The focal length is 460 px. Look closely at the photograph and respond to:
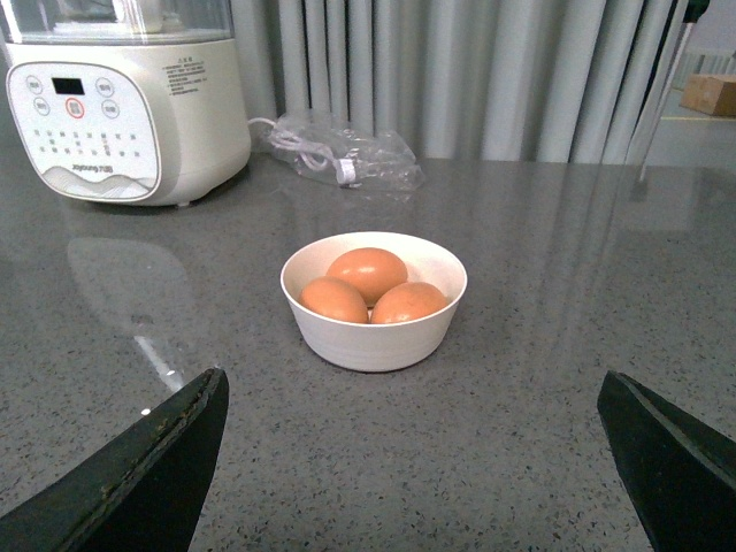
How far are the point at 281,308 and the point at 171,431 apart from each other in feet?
0.885

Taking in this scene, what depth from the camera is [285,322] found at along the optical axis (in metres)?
0.329

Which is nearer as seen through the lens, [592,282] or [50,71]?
[592,282]

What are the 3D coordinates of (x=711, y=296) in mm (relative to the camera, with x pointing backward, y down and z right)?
(-366, 12, 276)

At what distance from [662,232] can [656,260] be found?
0.075 m

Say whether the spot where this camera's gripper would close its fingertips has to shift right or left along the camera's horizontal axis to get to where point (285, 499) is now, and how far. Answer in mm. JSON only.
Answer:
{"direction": "left", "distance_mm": 46}

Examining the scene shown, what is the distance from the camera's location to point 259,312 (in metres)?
0.341

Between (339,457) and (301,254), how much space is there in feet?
0.465

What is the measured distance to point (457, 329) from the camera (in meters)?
0.324

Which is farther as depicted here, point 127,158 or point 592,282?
point 127,158

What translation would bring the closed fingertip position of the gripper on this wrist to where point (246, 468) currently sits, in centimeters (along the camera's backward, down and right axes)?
(-12.3, 6.9, -6.8)

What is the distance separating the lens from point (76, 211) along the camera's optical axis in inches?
20.00

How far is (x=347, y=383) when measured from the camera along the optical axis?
276mm

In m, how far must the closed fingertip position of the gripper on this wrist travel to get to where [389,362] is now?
0.175

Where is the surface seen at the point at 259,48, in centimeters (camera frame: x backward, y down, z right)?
(-64.7, -33.2, -15.6)

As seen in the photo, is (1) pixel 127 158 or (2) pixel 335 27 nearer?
(1) pixel 127 158

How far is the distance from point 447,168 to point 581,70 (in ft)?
0.723

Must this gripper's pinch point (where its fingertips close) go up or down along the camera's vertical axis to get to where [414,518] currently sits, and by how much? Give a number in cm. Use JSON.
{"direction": "down", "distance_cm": 8.3}

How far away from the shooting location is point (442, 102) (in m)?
0.670

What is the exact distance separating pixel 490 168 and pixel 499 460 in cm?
51.2

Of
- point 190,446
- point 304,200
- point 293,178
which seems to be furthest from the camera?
point 293,178

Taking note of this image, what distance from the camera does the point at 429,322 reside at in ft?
0.848

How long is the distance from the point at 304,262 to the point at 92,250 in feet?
0.796

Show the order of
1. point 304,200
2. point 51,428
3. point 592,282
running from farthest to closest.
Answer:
point 304,200
point 592,282
point 51,428

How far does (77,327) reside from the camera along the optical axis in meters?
0.322

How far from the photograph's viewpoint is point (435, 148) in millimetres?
710

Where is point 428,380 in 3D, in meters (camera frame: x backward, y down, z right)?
(-0.278, 0.060, 0.036)
